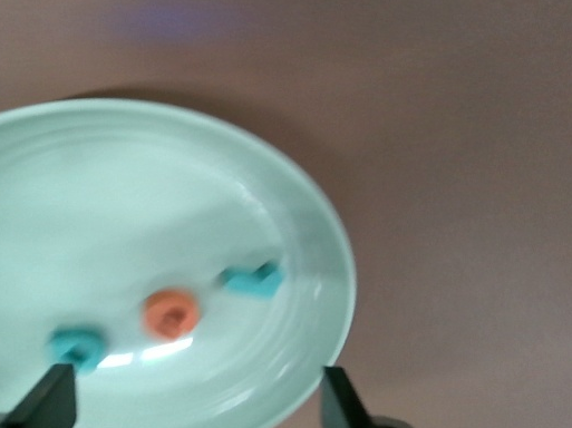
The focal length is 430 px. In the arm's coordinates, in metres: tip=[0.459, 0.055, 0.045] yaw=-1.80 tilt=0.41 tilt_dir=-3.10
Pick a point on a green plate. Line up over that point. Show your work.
Green plate: pixel (40, 207)
Spot straight below the gripper: (196, 309)
Gap right in the image ≈ -0.058 m
Gap up in the image ≈ 0.054 m
Image right, in the arm's axes = (cos(yaw), sin(yaw)) = (cos(-1.80), sin(-1.80)) = (-0.227, -0.974)
Image up, in the arm's axes = (-sin(yaw), cos(yaw)) = (0.974, -0.227)
Move = gap right × image right + gap up × image up = -0.058 × (-0.227, -0.974) + 0.054 × (0.974, -0.227) = (0.066, 0.044) m
New position = tip + move = (0.459, 0.055) + (0.066, 0.044) = (0.525, 0.099) m
Distance to move = √(0.066² + 0.044²) = 0.079 m
Lined up already (within 0.02 m)? 0.079 ≥ 0.02, so no
